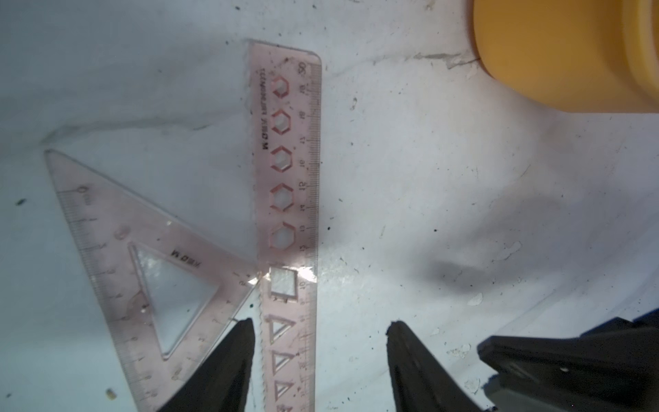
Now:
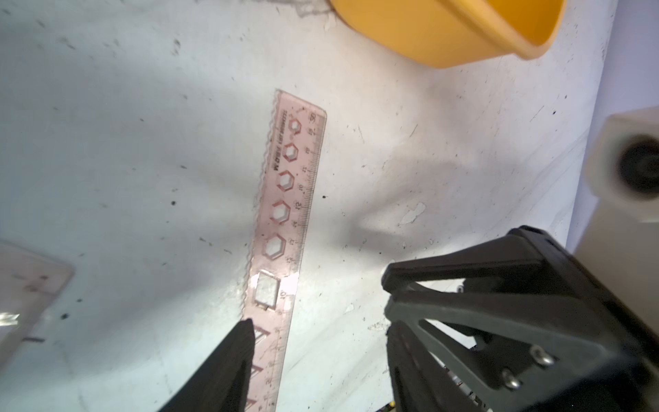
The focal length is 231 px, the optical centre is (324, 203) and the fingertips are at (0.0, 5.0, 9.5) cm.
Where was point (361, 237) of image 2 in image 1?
[458, 269]
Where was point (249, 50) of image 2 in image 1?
[404, 102]
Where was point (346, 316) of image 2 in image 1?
[431, 338]
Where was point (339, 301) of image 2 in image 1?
[429, 324]
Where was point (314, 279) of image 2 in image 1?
[411, 302]
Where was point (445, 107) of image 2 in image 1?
[561, 146]
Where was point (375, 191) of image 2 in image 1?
[478, 227]
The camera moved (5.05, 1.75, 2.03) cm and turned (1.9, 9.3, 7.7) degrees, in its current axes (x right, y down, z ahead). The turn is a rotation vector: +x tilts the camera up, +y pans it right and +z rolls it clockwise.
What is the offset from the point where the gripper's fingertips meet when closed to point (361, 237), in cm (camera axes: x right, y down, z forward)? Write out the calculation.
Same point in image 1: (458, 269)
Lens distortion: small
Corrected for the turn = (458, 269) rotated by (-1.9, -9.3, -7.7) degrees = (420, 257)
Shift in x = 420 - 361 = 59 px
Pixels from centre = 420 - 324 = 96 px
Depth = (focal length * move right - pixels from centre * move ahead) / shift = (231 * 5.05 - 96 * 2.03) / 59 = (1166.55 - 194.88) / 59 = 971.67 / 59 = 16.5 cm
Right of the camera = (x - centre x) * depth / focal length = (361 - 324) * 16.5 / 231 = 2.6 cm
Down from the camera = (y - centre y) * depth / focal length = (237 - 203) * 16.5 / 231 = 2.4 cm
From the fingertips = (right, down, depth) - fingertips = (2.6, 2.4, 16.5) - (0.0, 5.0, 9.5) = (2.6, -2.6, 7.0) cm
If I closed now, would that point be between the fingertips? no
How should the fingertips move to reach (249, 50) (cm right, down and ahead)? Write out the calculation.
Same point in image 1: (404, 102)
Lens distortion: small
Corrected for the turn = (404, 102) rotated by (-1.9, -9.3, -7.7) degrees = (350, 108)
Shift in x = 350 - 249 = 101 px
Pixels from centre = 350 - 324 = 26 px
Depth = (focal length * move right - pixels from centre * move ahead) / shift = (231 * 5.05 - 26 * 2.03) / 101 = (1166.55 - 52.78) / 101 = 1113.77 / 101 = 11.0 cm
Right of the camera: about -3.6 cm
Down from the camera: about -6.8 cm
From the fingertips = (right, down, depth) - fingertips = (-3.6, -6.8, 11.0) - (0.0, 5.0, 9.5) = (-3.6, -11.8, 1.5) cm
If I closed now, would that point be between the fingertips? no
